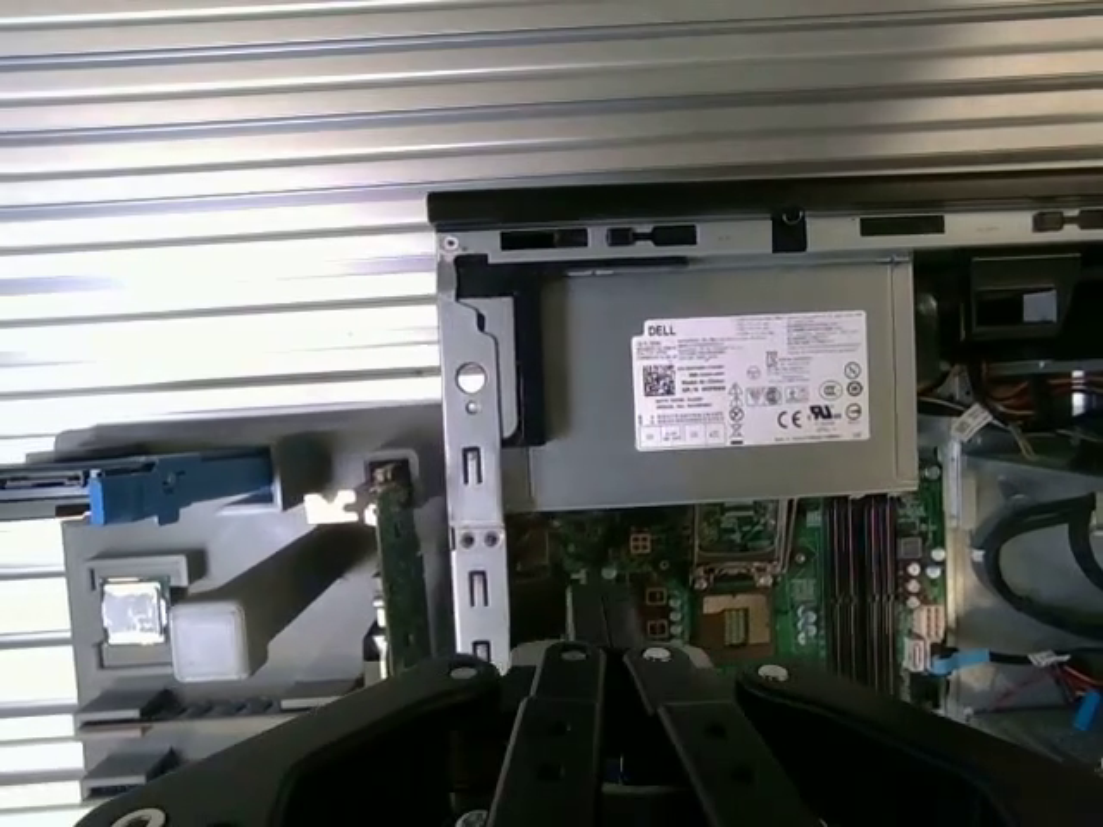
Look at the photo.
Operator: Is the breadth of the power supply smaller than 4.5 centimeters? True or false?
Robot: False.
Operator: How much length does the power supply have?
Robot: 12.1 centimeters.
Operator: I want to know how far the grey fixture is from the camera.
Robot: 31.9 centimeters.
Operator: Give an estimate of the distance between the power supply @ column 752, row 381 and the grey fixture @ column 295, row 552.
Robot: 22.2 centimeters.
